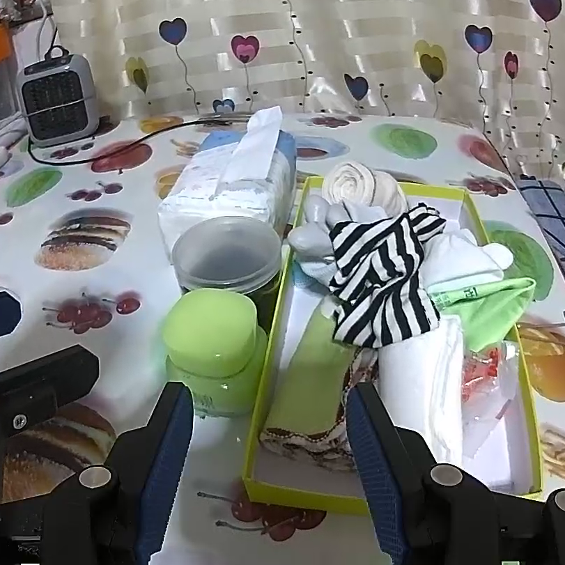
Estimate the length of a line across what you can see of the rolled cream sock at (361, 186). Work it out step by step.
Physical size: about 6.3 cm
Endpoints: (324, 177), (406, 198)
Size in pixels = sqrt((406 - 324)^2 + (198 - 177)^2) = 85 px
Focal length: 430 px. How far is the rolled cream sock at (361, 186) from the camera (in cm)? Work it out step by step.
Distance from the camera = focal length * physical size / size in pixels = 430 * 6.3 / 85 = 31.9 cm
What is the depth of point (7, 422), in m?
0.10
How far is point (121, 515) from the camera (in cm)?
7.2
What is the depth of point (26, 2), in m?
0.65
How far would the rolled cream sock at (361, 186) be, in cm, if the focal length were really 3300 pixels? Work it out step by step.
Distance from the camera = focal length * physical size / size in pixels = 3300 * 6.3 / 85 = 244.6 cm
